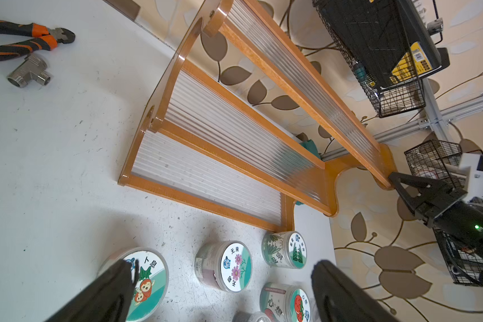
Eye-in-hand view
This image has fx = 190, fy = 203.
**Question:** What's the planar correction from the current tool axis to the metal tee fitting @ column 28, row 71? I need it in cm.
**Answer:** Left by 31.0 centimeters, up by 7.2 centimeters.

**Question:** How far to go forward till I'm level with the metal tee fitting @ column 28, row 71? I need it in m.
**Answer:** 0.267 meters.

